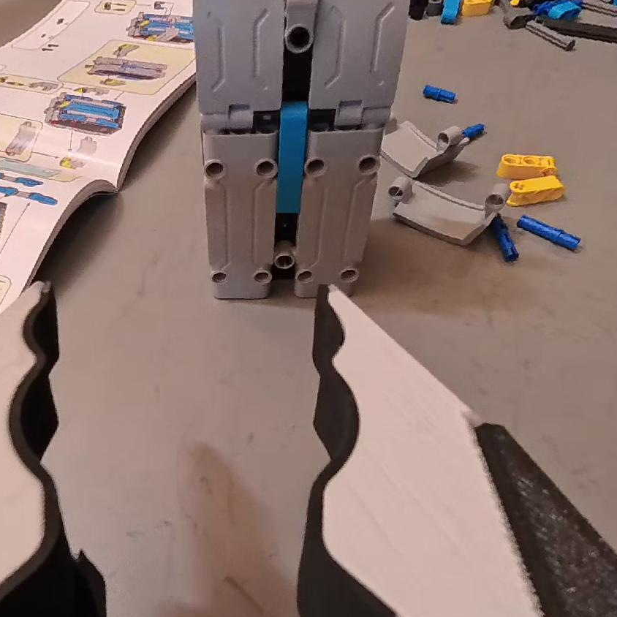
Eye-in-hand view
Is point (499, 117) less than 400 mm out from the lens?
yes

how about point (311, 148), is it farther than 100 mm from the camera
yes

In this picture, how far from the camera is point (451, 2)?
The camera depth at point (451, 2) is 384 mm.

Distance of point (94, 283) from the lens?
From the viewpoint of this photo, point (94, 283) is 233 mm away.

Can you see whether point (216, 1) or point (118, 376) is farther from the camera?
Comparing how far point (216, 1) and point (118, 376) are from the camera, the farther is point (118, 376).

